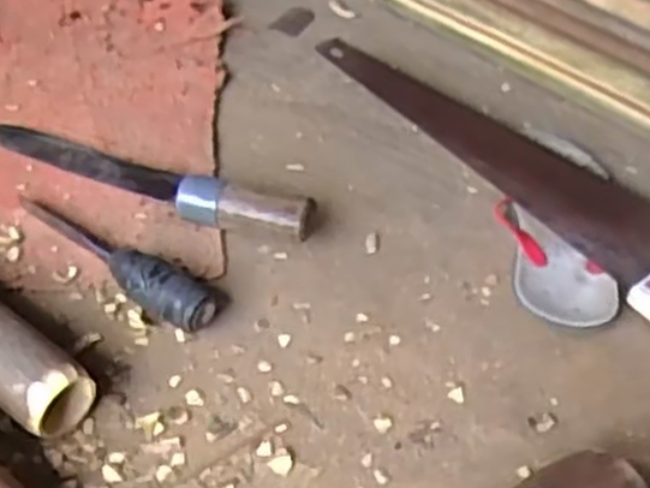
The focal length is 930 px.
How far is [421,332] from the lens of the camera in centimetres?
68.5

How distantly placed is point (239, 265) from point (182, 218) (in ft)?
0.201

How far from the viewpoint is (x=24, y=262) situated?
0.700 m

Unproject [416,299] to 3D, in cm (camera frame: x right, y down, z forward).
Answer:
(6.8, 4.2, 70.8)

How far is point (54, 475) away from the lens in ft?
1.879

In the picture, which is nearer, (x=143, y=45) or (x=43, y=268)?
(x=43, y=268)

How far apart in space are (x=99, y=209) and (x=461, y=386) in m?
0.316

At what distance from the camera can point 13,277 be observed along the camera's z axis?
0.693 meters

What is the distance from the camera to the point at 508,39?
0.888m

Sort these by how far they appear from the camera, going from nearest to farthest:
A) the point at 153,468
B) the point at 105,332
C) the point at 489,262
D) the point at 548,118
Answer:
the point at 153,468 → the point at 105,332 → the point at 489,262 → the point at 548,118

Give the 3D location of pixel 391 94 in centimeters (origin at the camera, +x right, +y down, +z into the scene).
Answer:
(5.9, -13.6, 86.2)

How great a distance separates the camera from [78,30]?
3.072 ft

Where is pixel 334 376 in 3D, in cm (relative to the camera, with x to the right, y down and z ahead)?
(0.6, 9.3, 65.4)

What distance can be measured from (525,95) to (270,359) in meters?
0.392

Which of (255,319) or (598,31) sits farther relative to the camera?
(598,31)

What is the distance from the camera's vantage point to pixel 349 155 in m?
0.829

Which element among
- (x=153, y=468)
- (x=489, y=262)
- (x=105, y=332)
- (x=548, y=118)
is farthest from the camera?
(x=548, y=118)

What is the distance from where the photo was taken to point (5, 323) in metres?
0.599

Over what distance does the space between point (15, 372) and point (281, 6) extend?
0.567 meters

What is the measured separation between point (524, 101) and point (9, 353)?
53.2 cm

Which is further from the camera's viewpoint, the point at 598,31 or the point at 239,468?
the point at 598,31

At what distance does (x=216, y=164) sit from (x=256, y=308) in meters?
0.161

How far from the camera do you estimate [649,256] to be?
0.718 metres
